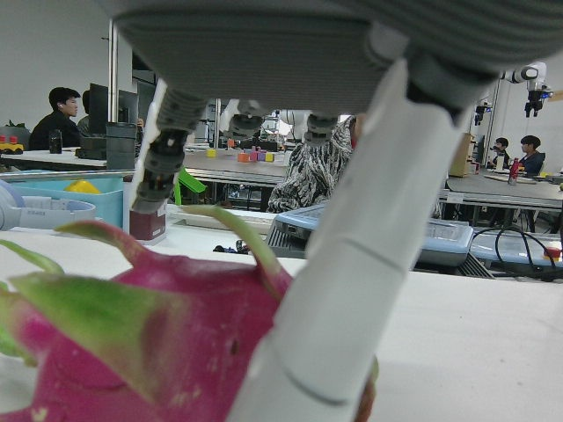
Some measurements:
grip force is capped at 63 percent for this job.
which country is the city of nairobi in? nairobi is in kenya.
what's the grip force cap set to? 63 percent
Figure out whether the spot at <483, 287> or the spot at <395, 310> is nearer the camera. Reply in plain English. Depth-wise, of the spot at <395, 310> and the spot at <483, 287>, the nearer is the spot at <395, 310>.
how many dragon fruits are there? there's just one dragon fruit.
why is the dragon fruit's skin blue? it's not blue, it's pink with green tips.
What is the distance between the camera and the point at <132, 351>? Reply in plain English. The depth of the point at <132, 351> is 10 centimetres.
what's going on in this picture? a pink dragon fruit sits on a white table close to a pale robot gripper, with people and workbenches in the lab behind.
